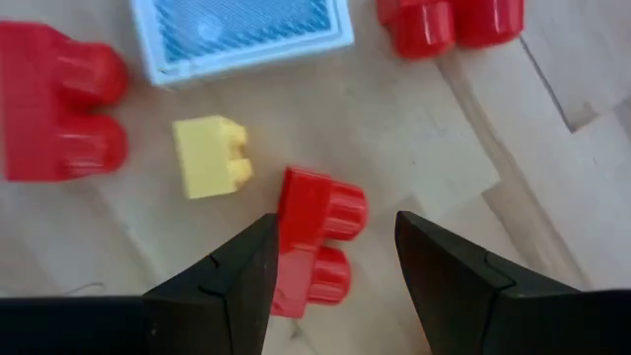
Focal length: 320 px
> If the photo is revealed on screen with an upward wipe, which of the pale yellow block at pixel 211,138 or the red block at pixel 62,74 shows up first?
the pale yellow block
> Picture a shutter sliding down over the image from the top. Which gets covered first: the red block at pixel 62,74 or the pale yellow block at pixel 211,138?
the red block
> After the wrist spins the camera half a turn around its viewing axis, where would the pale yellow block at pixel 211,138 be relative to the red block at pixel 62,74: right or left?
left
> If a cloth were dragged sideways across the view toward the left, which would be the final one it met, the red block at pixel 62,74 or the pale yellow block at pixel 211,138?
the red block
